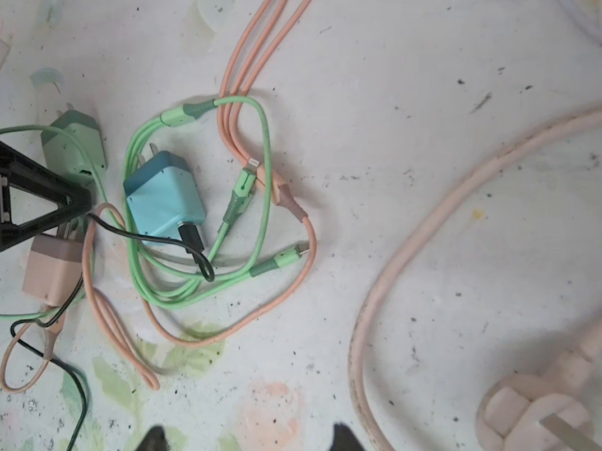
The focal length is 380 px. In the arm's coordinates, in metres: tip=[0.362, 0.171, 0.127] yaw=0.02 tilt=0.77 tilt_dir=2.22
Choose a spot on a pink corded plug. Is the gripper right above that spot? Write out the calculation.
Pink corded plug: at (536, 434)
Spot straight below the gripper: (346, 369)
Offset right in the image ≈ 0.072 m
Offset up in the image ≈ -0.012 m
Image right, in the arm's axes = (cos(yaw), sin(yaw)) = (cos(0.02), sin(0.02)) = (1.000, 0.020)
Image up, in the arm's axes = (-sin(yaw), cos(yaw)) = (-0.020, 1.000)
Move = offset right × image right + offset up × image up = 0.072 × (1.000, 0.020) + (-0.012) × (-0.020, 1.000) = (0.072, -0.011) m
Goal = tip + move = (0.362, 0.171) + (0.072, -0.011) = (0.434, 0.160) m
Distance to move = √(0.072² + (-0.011)²) = 0.073 m
Lined up (within 0.02 m)? 0.073 ≥ 0.02, so no
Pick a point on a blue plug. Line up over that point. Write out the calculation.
Blue plug: at (166, 201)
Spot straight below the gripper: (346, 369)
Offset right in the image ≈ -0.103 m
Offset up in the image ≈ 0.085 m
Image right, in the arm's axes = (cos(yaw), sin(yaw)) = (cos(0.02), sin(0.02)) = (1.000, 0.020)
Image up, in the arm's axes = (-sin(yaw), cos(yaw)) = (-0.020, 1.000)
Move = offset right × image right + offset up × image up = -0.103 × (1.000, 0.020) + 0.085 × (-0.020, 1.000) = (-0.105, 0.083) m
Goal = tip + move = (0.362, 0.171) + (-0.105, 0.083) = (0.257, 0.254) m
Distance to move = √((-0.105)² + 0.083²) = 0.134 m
Already lined up (within 0.02 m)? 0.134 ≥ 0.02, so no
